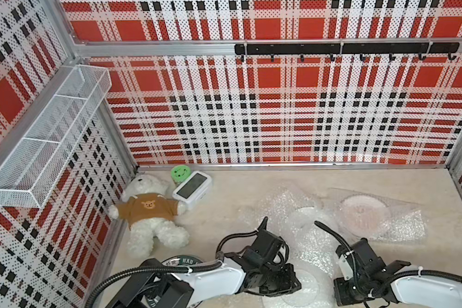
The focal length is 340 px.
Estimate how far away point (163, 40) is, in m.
0.914
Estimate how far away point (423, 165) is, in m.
1.263
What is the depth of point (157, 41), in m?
0.909
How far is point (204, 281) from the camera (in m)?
0.555
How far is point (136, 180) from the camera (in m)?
1.063
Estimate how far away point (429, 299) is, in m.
0.578
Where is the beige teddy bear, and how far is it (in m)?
(152, 213), 1.030 m
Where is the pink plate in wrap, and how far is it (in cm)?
(364, 216), 108.5 cm
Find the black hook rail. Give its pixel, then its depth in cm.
(331, 51), 89.4 cm
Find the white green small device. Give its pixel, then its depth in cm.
(188, 192), 110.0 cm
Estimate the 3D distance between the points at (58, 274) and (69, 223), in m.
0.137
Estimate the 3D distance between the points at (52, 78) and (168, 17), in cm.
32.9
